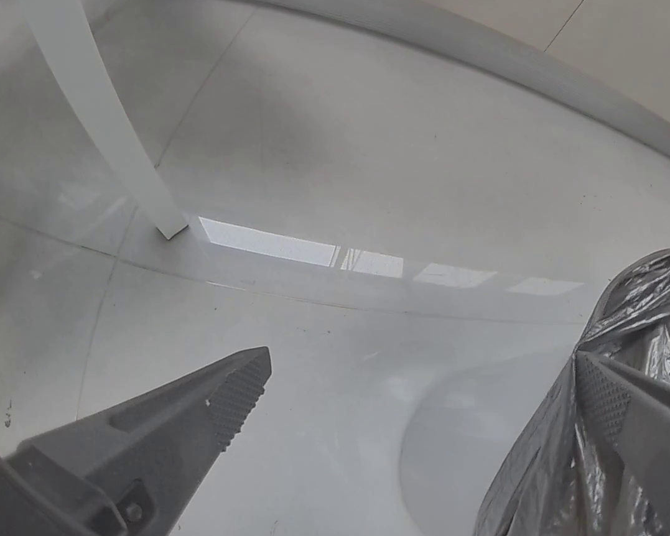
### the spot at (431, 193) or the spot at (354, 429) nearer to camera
the spot at (354, 429)

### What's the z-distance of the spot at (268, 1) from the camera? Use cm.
roughly 43.9 cm

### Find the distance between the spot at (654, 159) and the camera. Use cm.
roughly 50.1 cm

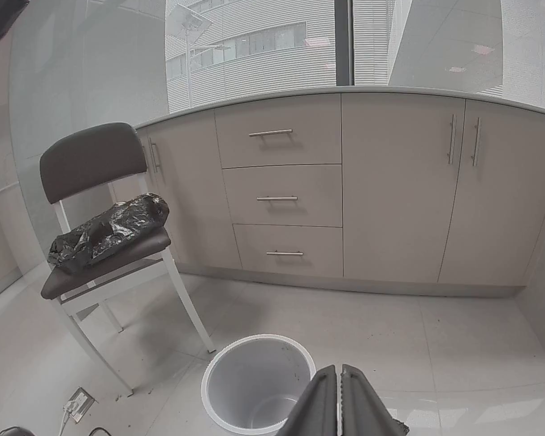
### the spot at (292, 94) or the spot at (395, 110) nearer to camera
the spot at (395, 110)

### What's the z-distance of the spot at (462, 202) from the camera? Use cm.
roughly 58.1 cm

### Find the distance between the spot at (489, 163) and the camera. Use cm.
roughly 50.5 cm

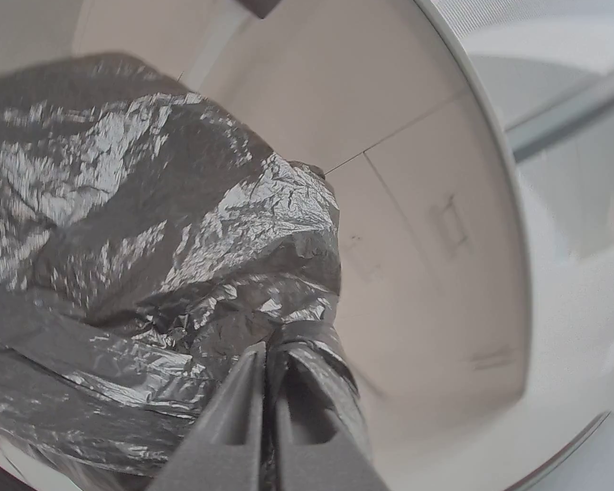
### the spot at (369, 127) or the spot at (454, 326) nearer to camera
the spot at (369, 127)

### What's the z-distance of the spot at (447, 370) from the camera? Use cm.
roughly 85.0 cm

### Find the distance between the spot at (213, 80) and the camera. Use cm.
roughly 40.9 cm

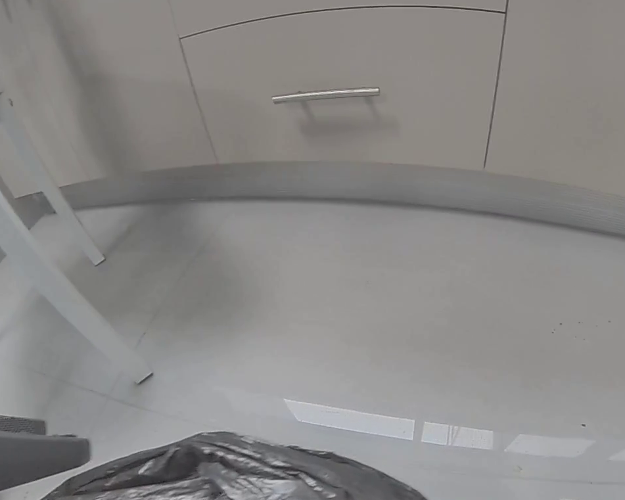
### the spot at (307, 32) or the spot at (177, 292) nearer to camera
the spot at (307, 32)

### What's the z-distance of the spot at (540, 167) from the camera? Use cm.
roughly 42.9 cm

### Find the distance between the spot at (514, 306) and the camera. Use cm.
roughly 40.4 cm

